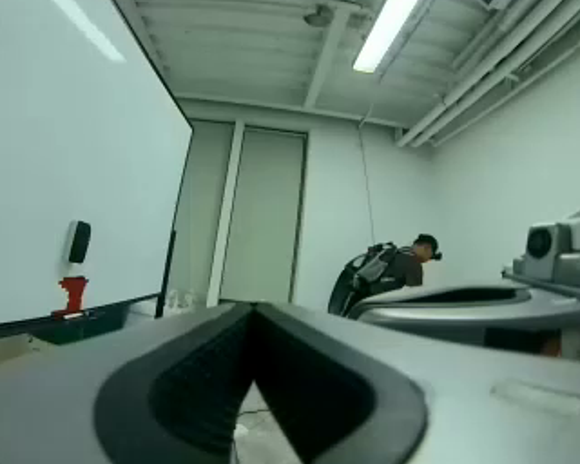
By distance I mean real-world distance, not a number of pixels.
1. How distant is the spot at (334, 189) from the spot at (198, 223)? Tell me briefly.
Looks like 1.24 meters.
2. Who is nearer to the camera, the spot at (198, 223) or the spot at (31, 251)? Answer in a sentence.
The closer one is the spot at (31, 251).
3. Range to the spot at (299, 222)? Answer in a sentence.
I'd say 2.41 meters.
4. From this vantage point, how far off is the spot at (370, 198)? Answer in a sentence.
It's roughly 2.45 meters from the lens.
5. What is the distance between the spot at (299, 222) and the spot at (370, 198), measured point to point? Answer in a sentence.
The distance is about 0.68 meters.
